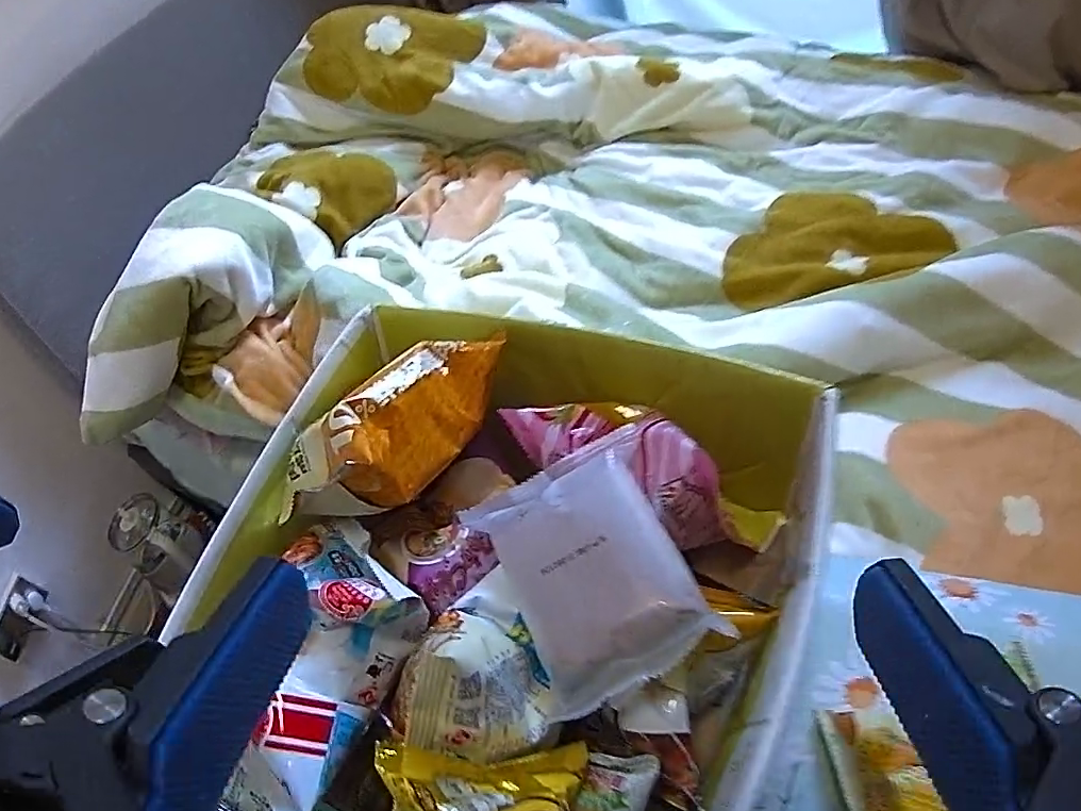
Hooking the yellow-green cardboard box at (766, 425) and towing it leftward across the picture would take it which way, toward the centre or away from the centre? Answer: Toward the centre
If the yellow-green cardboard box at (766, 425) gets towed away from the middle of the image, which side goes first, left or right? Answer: Right
